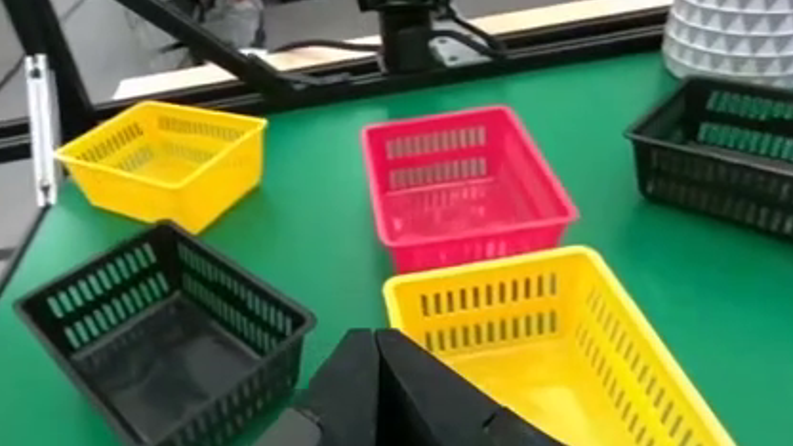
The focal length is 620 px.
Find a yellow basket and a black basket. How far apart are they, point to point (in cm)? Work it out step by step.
Yellow basket: pixel (166, 164), depth ≈ 57.2 cm
Black basket: pixel (170, 336), depth ≈ 39.3 cm
Offset in the image plane ≈ 14.0 cm
Depth offset = 57.2 - 39.3 = 17.9 cm
Total distance = √(offset in the image plane² + depth offset²) = √(14.0² + 17.9²) = 22.7 cm
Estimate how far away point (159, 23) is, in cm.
57.8
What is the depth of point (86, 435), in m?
0.343
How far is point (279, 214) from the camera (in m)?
0.485
